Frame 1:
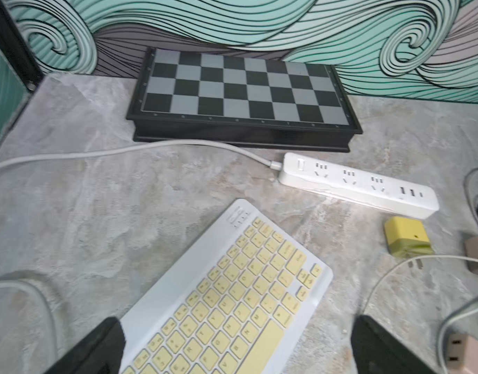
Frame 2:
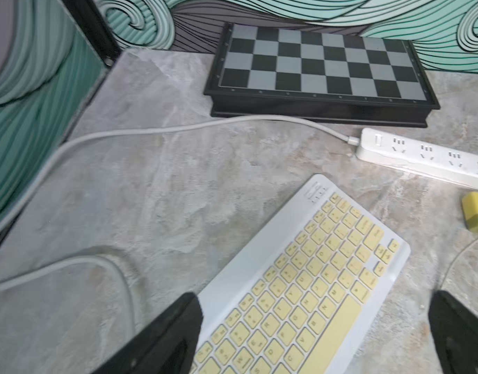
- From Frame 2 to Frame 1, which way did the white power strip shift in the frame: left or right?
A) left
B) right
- A) left
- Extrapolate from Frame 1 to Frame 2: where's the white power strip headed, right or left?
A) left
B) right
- B) right
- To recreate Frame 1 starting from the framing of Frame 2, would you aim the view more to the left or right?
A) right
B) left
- A) right
